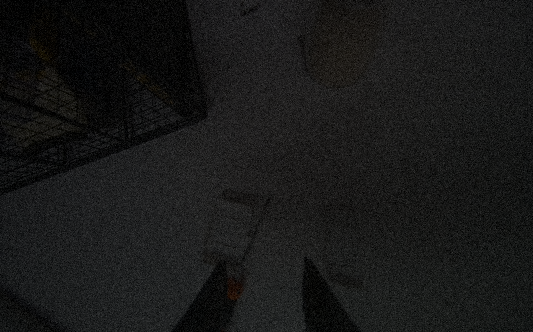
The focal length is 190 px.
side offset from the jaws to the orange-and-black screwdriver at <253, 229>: Left by 9 millimetres
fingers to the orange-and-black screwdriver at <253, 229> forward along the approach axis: 67 millimetres
